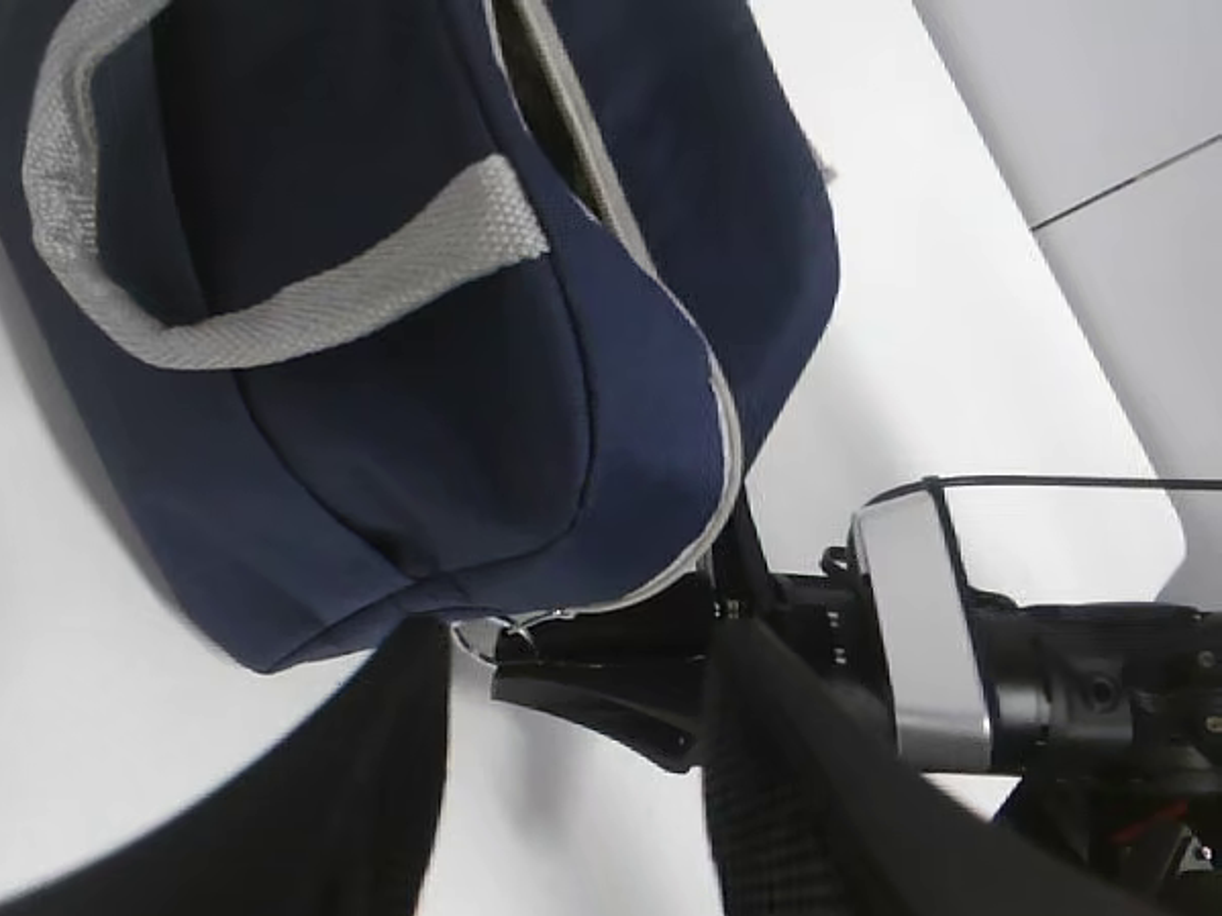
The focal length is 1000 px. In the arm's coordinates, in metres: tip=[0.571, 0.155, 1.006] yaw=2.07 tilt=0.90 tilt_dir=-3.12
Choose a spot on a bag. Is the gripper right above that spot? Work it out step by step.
Bag: at (372, 266)
Spot straight below the gripper: (179, 818)
Offset right in the picture ≈ -0.012 m (measured parallel to the ground, though from here the point appears right of the landing spot)
Offset up in the picture ≈ 0.098 m
Picture right, in the arm's axes = (cos(yaw), sin(yaw)) = (cos(2.07), sin(2.07)) = (-0.479, 0.878)
Picture up, in the arm's axes = (-sin(yaw), cos(yaw)) = (-0.878, -0.479)
Move = offset right × picture right + offset up × picture up = -0.012 × (-0.479, 0.878) + 0.098 × (-0.878, -0.479) = (-0.080, -0.057) m
Target = tip + move = (0.571, 0.155) + (-0.080, -0.057) = (0.491, 0.098) m
Distance to move = √((-0.080)² + (-0.057)²) = 0.098 m
Lined up (within 0.02 m)? 0.098 ≥ 0.02, so no
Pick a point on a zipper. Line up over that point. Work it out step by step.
Zipper: at (606, 198)
Spot straight below the gripper: (179, 818)
Offset right in the picture ≈ 0.054 m
Offset up in the picture ≈ 0.148 m
Picture right, in the arm's axes = (cos(yaw), sin(yaw)) = (cos(2.07), sin(2.07)) = (-0.479, 0.878)
Picture up, in the arm's axes = (-sin(yaw), cos(yaw)) = (-0.878, -0.479)
Move = offset right × picture right + offset up × picture up = 0.054 × (-0.479, 0.878) + 0.148 × (-0.878, -0.479) = (-0.156, -0.023) m
Target = tip + move = (0.571, 0.155) + (-0.156, -0.023) = (0.415, 0.132) m
Distance to move = √((-0.156)² + (-0.023)²) = 0.158 m
Lined up already (within 0.02 m)? 0.158 ≥ 0.02, so no
